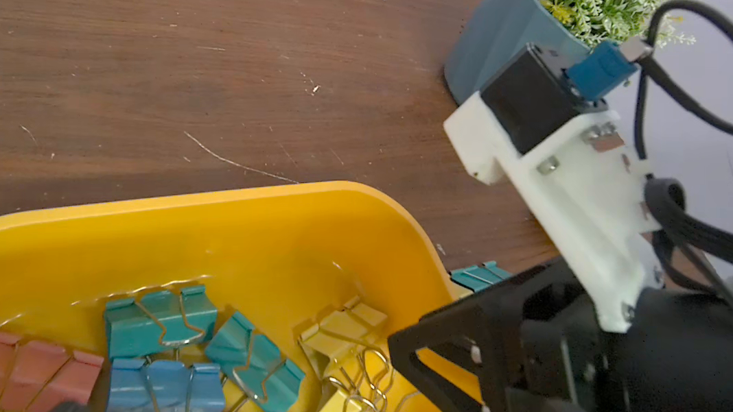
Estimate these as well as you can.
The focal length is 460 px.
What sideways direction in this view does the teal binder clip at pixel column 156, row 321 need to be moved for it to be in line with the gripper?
Right
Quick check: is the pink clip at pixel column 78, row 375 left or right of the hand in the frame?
Left
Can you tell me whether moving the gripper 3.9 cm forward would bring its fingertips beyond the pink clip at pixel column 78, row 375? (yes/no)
No
